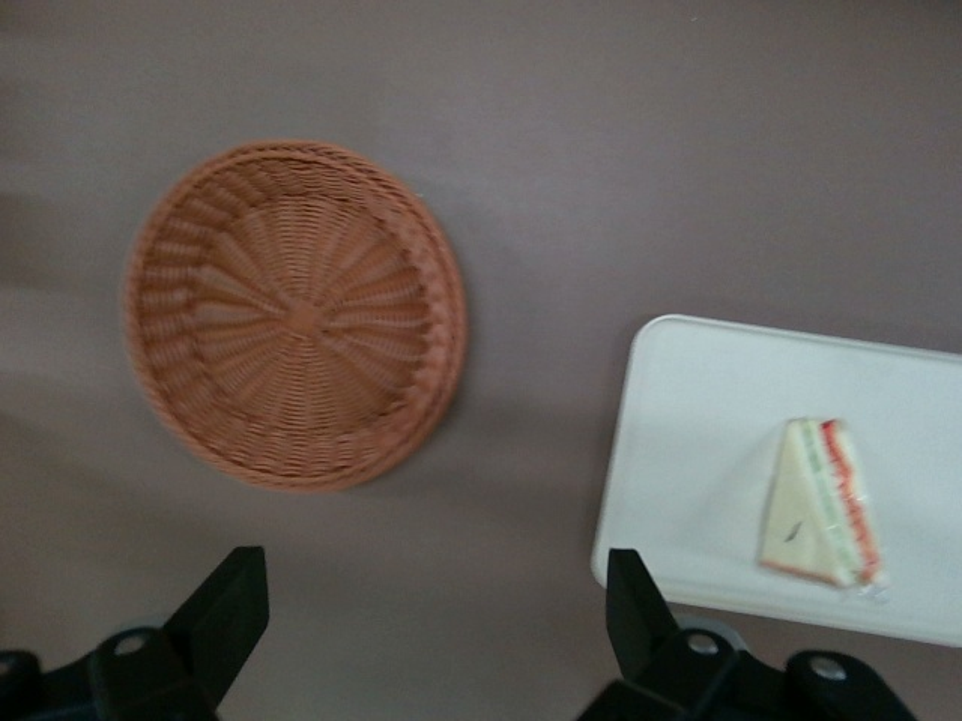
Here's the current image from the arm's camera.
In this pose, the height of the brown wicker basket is 0.059 m.
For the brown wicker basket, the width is 0.287 m.
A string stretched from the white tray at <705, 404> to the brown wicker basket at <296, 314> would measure 0.377 m.
